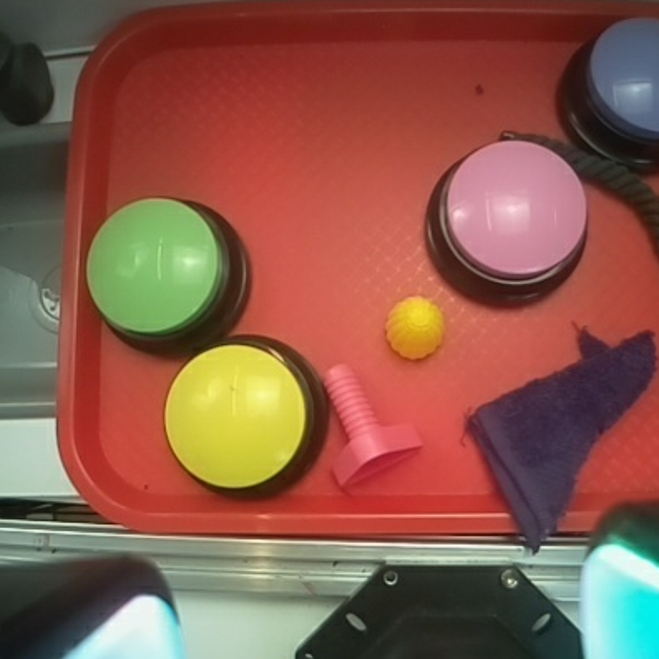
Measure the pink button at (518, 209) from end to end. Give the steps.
Physical size ≈ 7.1 cm
Edge pixels: (447, 209), (586, 209)
Apparent size = 586 − 447 = 139 px
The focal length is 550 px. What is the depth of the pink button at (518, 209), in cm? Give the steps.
Distance = focal length × physical size ÷ apparent size = 550 × 7.1 ÷ 139 = 28.1 cm
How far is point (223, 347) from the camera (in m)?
0.28
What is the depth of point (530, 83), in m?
0.32
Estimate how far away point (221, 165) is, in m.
0.31
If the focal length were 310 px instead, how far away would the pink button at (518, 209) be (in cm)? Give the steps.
Distance = focal length × physical size ÷ apparent size = 310 × 7.1 ÷ 139 = 15.8 cm
